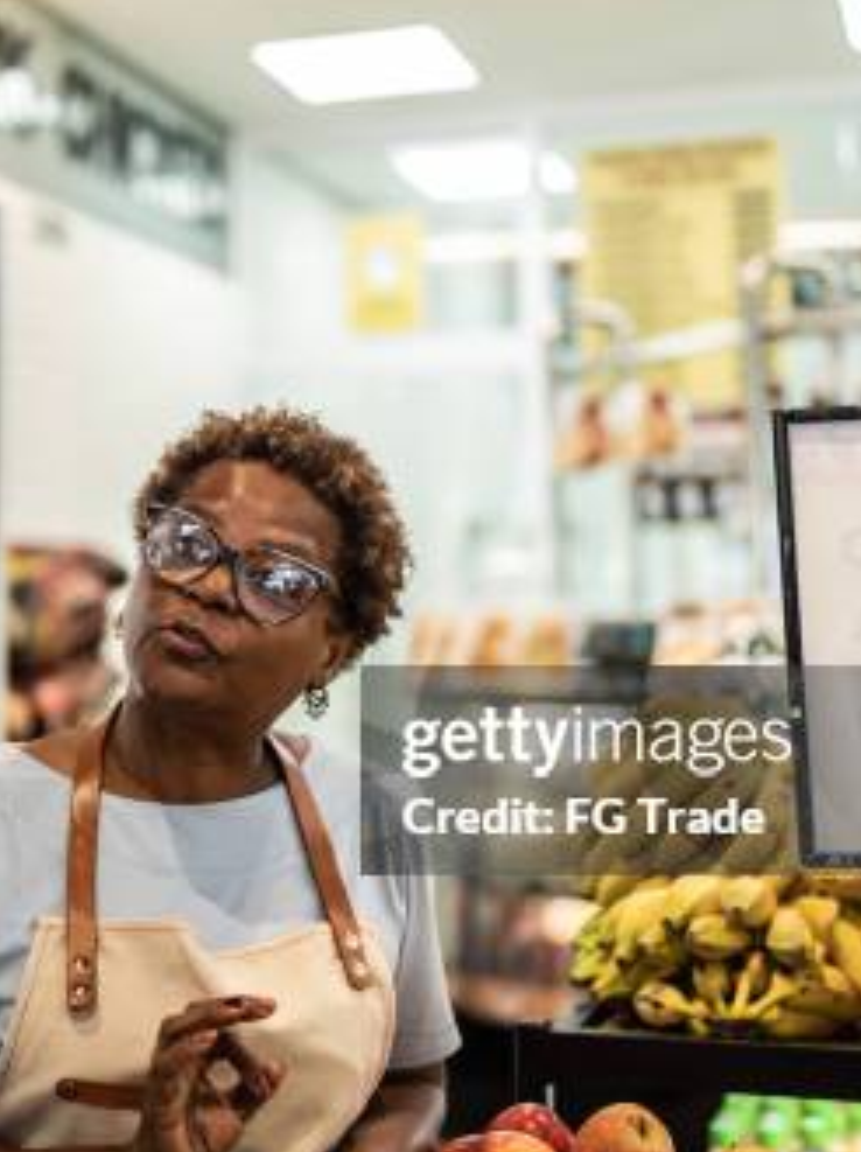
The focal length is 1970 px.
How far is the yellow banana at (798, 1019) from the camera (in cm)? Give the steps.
Endpoints: (764, 1020), (842, 1020)
True span ≈ 8.5 cm
Span in the image = 842 - 764 = 78 px
Distance from the camera = focal length · true span / span in the image = 1970 · 8.5 / 78 = 214.7 cm
